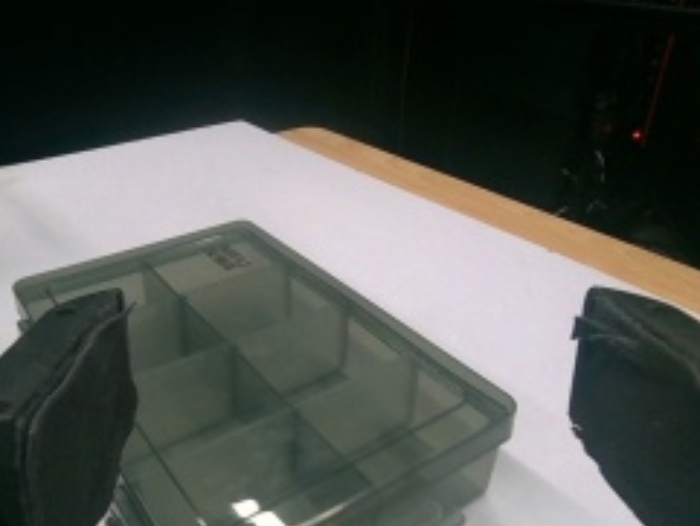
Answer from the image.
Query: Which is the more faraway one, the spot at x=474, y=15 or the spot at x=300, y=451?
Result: the spot at x=474, y=15
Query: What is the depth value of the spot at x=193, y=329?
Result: about 298 mm
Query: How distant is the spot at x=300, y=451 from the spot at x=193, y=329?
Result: about 101 mm
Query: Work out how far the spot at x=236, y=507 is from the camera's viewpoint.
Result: about 187 mm
